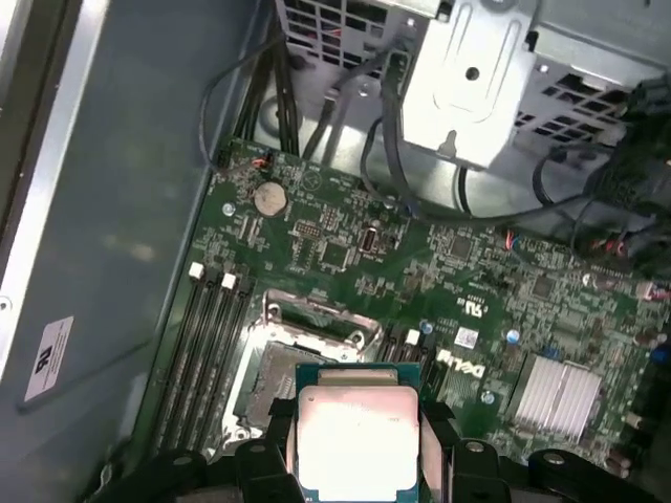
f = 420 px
**How much farther off is pixel (105, 434) than pixel (371, 371) in inches?**
Roughly 3.6 inches.

**Give me the depth of pixel (131, 289). (in inches)**
Approximately 8.1 inches.

**Is pixel (147, 91) or is pixel (607, 275) the farther one from the camera?**
Pixel (607, 275) is more distant.

**Work out which of pixel (360, 387) and pixel (617, 276) is closer to the camera.**
Pixel (360, 387) is closer.

**What's the as-the-crow-flies distance from pixel (371, 371) to pixel (617, 276) in inches?**
Looks like 8.0 inches.

